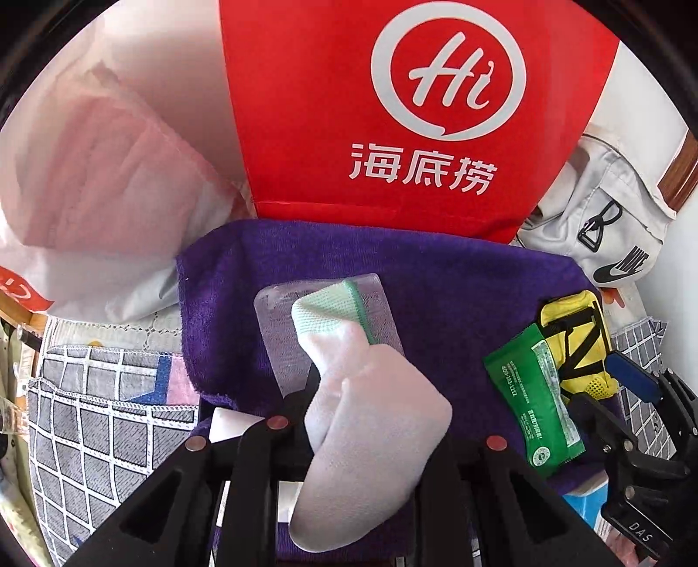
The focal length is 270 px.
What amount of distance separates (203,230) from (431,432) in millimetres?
177

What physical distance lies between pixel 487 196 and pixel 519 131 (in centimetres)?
5.8

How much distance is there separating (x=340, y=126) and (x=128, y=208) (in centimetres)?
12.1

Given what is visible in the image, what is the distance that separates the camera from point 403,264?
0.196 m

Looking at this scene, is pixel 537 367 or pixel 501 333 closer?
pixel 537 367

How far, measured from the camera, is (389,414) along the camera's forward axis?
69mm

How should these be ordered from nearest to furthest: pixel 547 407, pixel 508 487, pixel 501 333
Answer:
pixel 508 487, pixel 547 407, pixel 501 333

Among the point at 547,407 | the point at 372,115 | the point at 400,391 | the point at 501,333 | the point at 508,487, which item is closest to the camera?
the point at 508,487

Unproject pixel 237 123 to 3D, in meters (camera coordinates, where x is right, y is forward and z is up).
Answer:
(-0.059, 0.115, 0.099)

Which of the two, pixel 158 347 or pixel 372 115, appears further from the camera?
pixel 158 347

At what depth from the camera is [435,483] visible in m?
0.053

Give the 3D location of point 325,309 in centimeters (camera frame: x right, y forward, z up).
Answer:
(-1.0, 13.7, -0.3)

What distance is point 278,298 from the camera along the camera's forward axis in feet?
0.586

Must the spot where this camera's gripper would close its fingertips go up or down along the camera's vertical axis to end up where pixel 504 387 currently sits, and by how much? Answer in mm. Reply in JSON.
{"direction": "down", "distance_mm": 28}

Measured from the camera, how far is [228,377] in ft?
0.452

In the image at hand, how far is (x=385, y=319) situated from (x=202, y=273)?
125 millimetres

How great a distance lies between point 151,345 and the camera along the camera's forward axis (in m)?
0.165

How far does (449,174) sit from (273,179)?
11.2 centimetres

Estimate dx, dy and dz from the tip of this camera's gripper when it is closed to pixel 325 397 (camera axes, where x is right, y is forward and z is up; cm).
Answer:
(-0.5, -5.4, 0.7)

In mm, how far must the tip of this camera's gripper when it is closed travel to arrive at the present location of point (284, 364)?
48

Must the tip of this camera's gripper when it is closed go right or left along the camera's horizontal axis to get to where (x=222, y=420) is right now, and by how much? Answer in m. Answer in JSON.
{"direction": "left", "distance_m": 0.052}

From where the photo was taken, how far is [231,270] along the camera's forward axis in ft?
0.537

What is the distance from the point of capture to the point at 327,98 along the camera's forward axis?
105 millimetres

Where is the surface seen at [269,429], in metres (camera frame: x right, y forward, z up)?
(-0.024, 0.076, -0.040)

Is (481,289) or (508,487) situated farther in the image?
(481,289)

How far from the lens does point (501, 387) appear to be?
0.547 ft

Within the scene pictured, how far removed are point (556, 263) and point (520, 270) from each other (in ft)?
0.171
